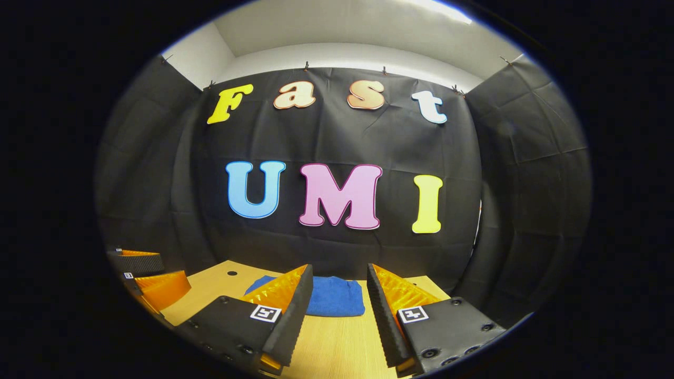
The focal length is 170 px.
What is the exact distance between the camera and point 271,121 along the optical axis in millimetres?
748

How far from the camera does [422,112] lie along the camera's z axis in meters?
0.727

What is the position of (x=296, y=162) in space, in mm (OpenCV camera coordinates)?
(-187, -158, 730)

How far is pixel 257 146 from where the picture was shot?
2.417 ft

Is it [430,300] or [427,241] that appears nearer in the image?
[430,300]

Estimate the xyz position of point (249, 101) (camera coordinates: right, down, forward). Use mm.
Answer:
(-531, -622, 758)

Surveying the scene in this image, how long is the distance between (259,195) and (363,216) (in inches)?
18.86

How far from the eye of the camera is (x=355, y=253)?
70.6 cm

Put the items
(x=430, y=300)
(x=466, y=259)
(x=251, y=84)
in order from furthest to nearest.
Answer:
1. (x=251, y=84)
2. (x=466, y=259)
3. (x=430, y=300)

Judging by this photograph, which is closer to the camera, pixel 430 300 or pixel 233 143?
pixel 430 300

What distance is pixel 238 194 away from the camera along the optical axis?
2.355ft

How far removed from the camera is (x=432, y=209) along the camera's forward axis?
2.211 feet

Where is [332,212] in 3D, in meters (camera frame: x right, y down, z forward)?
(-0.024, 0.091, 0.699)

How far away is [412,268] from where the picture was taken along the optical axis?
27.48 inches

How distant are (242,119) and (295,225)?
2.380 ft

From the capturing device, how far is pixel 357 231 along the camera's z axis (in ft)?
2.283

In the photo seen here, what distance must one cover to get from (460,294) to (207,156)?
175.2cm

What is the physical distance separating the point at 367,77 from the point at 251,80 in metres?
0.766

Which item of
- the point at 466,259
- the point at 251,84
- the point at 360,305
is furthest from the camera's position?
the point at 251,84

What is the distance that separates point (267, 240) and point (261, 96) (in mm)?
916

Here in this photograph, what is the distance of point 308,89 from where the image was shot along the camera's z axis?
2.501ft

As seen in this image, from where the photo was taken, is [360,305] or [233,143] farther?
[233,143]

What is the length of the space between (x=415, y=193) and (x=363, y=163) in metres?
0.275
